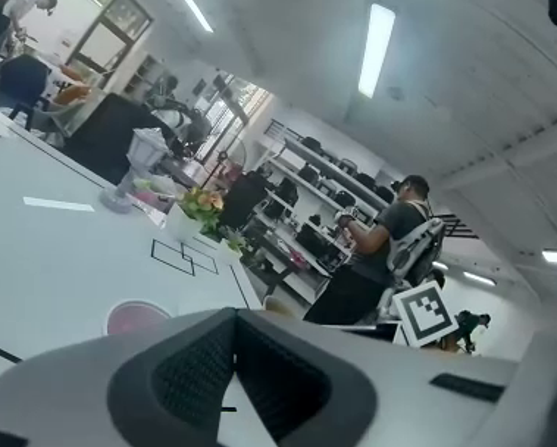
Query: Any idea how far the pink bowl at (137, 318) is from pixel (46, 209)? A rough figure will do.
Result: 0.25 metres
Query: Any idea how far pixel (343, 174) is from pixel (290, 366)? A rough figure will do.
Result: 3.33 metres
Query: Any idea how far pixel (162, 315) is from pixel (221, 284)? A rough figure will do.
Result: 0.29 metres
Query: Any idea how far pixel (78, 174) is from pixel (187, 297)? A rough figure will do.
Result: 0.37 metres
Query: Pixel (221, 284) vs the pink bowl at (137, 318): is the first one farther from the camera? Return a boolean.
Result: true
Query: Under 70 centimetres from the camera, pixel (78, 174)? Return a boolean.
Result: true
